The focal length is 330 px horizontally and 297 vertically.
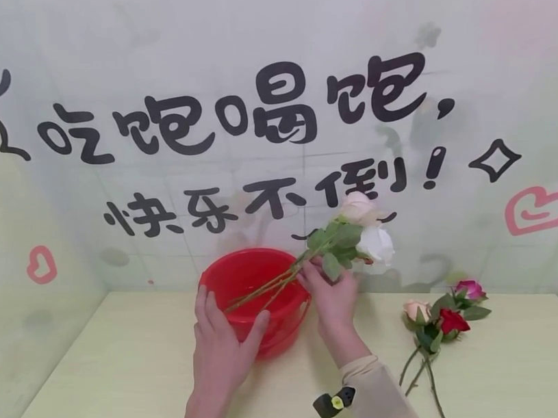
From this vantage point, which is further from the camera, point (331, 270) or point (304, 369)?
point (304, 369)

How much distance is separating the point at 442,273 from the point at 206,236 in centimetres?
50.1

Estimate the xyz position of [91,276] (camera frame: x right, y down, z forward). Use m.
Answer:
(-0.421, 0.168, 0.718)

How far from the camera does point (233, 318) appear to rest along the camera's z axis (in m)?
0.56

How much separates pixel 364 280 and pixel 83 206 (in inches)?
23.50

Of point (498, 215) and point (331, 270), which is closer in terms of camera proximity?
point (331, 270)

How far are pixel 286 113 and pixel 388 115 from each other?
155 millimetres

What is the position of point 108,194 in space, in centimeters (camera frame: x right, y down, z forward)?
(-31.5, -2.9, 59.5)

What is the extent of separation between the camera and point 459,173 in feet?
1.85

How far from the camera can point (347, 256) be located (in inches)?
21.65

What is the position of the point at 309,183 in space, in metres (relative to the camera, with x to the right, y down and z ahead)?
(0.053, -0.050, 0.582)

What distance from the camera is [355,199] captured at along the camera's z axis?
51.5cm

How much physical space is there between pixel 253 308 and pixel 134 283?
36.0 centimetres

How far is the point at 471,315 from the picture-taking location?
65.0 cm

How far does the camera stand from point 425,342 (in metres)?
0.60

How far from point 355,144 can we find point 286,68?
0.560ft

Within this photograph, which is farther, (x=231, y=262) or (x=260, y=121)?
(x=231, y=262)

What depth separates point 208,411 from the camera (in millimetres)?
408

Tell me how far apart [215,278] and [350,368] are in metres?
0.28

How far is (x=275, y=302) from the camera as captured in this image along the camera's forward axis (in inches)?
22.51

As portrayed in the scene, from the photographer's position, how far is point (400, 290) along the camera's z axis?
725 millimetres
